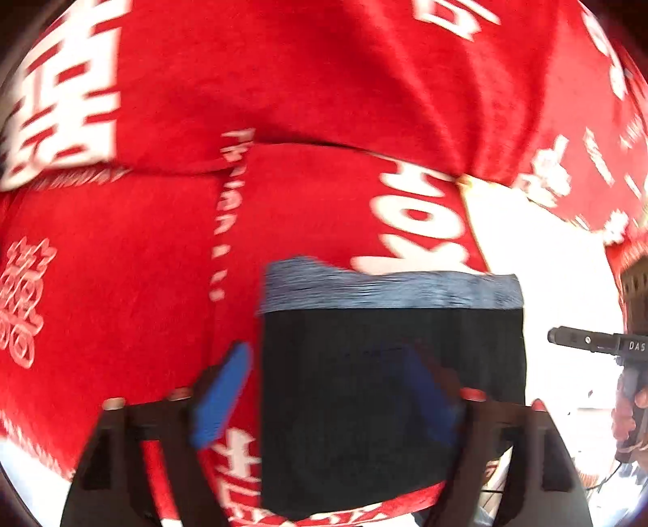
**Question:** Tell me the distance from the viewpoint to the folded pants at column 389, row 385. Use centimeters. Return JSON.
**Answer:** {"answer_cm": 16.2}

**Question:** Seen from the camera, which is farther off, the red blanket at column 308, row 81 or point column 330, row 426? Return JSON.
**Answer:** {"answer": "red blanket at column 308, row 81"}

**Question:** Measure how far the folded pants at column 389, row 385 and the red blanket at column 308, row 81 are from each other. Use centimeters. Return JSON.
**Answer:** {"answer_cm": 30.3}

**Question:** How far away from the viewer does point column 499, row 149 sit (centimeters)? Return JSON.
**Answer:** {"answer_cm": 28.7}

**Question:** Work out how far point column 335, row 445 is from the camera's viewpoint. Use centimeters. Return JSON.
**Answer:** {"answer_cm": 14.4}

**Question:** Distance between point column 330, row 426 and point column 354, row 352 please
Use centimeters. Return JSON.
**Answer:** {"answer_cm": 5.6}

